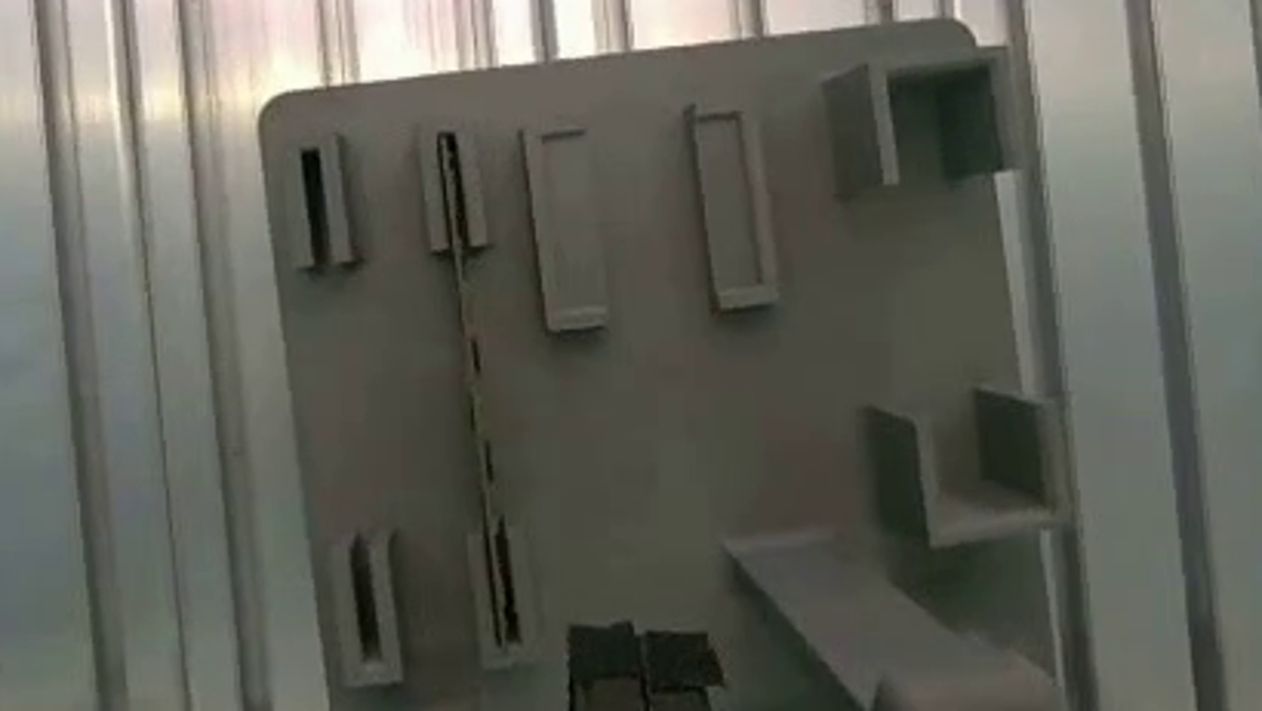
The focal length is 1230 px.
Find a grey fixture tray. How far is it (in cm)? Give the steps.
Location: (767, 438)
Edges: (306, 481), (1028, 399)
Size in the image = √((1028 - 306)² + (481 - 399)²) = 727 px
True size ≈ 19.7 cm
Distance from the camera = focal length × true size / size in the image = 1230 × 19.7 / 727 = 33.3 cm
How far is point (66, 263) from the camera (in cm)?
34.5
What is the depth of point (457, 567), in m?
0.34
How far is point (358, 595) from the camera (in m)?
0.32
